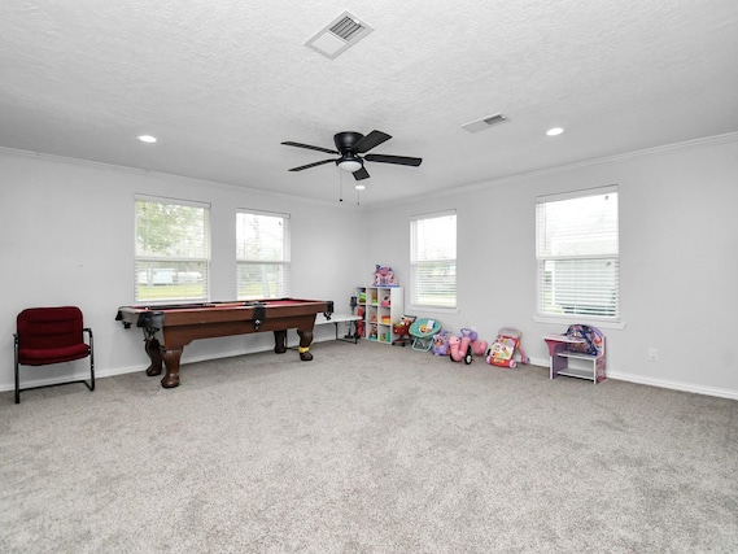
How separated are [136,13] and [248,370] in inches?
146

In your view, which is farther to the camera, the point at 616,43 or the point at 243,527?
the point at 616,43

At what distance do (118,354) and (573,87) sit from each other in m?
5.28

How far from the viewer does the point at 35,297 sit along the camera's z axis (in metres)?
4.03

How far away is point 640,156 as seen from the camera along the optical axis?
413 cm

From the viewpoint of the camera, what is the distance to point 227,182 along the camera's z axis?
17.5ft

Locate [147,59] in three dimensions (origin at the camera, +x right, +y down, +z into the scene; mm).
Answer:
(-1345, -1321, 2311)

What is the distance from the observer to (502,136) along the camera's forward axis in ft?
12.0

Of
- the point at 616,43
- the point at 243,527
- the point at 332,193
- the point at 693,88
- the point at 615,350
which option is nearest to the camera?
the point at 243,527

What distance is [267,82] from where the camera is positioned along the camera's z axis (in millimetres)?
2610

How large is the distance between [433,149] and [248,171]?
2.34 meters

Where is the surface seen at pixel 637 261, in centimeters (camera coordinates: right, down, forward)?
(287, -17, 416)

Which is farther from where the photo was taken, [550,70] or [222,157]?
[222,157]

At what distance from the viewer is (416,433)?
9.26 feet

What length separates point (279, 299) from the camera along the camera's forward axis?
19.7 ft

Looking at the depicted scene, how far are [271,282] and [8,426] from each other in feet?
11.5

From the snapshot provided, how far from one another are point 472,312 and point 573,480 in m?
3.50

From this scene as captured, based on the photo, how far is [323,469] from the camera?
231 cm

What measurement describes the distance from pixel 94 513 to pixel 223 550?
785mm

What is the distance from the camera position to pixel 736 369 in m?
3.64

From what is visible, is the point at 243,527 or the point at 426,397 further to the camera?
the point at 426,397

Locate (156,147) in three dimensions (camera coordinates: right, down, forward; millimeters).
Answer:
(-2168, -1321, 3884)

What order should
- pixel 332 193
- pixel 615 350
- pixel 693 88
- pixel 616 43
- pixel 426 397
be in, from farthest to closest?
pixel 332 193 > pixel 615 350 > pixel 426 397 > pixel 693 88 > pixel 616 43
